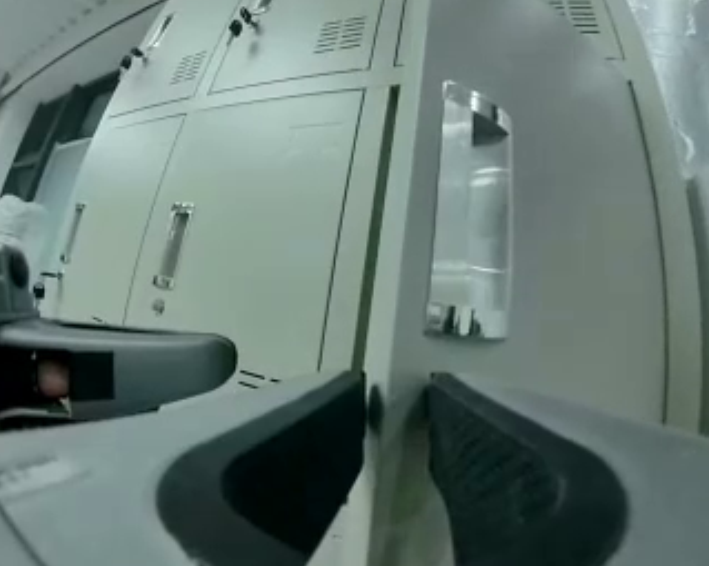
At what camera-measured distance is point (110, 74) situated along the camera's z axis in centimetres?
215.6

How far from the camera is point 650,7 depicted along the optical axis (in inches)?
9.33

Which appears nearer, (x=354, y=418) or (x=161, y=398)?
(x=354, y=418)

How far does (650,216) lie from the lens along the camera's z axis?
0.693 ft

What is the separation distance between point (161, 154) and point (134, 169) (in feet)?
0.21

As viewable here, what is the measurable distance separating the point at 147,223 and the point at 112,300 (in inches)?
4.72

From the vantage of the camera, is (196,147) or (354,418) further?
(196,147)

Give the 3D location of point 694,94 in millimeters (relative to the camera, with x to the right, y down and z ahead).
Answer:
(363, -185, 214)

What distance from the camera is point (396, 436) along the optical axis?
0.371 ft

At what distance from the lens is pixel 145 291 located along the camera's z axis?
0.41 metres

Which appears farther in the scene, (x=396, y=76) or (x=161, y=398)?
(x=396, y=76)

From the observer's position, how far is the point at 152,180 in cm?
44.7

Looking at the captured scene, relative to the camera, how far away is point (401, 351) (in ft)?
0.37

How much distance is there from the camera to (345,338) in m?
0.31

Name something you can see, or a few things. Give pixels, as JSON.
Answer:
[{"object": "pale grey door", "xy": [550, 302]}]

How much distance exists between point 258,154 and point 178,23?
48.2 cm

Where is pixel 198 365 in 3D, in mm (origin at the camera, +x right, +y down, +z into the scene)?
(-70, 38, 150)

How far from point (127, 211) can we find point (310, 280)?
33.8 cm
